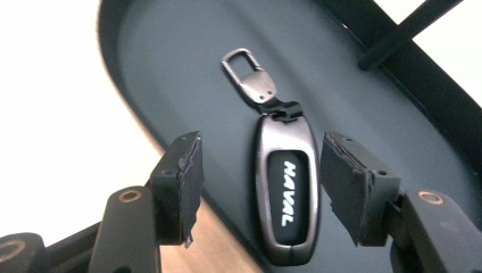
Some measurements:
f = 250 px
Prompt: Which one is more in the foreground, the fob located at [288, 188] or the metal clip? Reply in plain English.
Response: The closer one is the fob.

Prompt: Would the metal clip make it through a 2 inches-wide passage? Return a boolean.
Response: true

